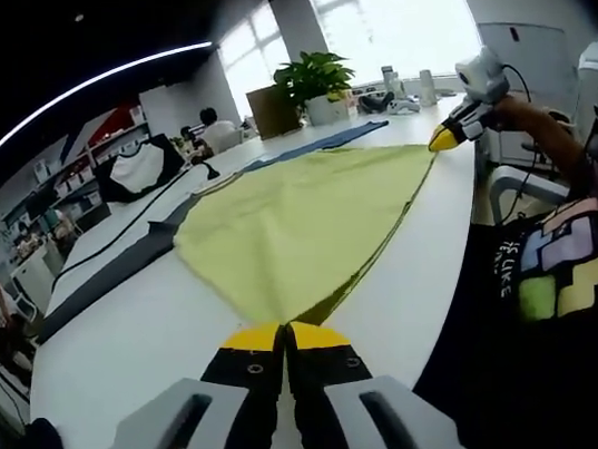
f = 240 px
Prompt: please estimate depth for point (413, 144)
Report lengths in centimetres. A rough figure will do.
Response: Approximately 36 centimetres.

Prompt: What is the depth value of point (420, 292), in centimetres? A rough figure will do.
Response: 13 centimetres, roughly.

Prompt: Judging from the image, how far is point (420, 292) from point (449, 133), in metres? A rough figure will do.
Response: About 0.29 metres apart.

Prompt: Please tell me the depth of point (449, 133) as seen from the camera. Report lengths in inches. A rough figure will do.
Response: Roughly 11 inches.

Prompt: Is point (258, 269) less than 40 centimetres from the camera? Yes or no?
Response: Yes.

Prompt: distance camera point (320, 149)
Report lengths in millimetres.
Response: Somewhere near 488 millimetres.

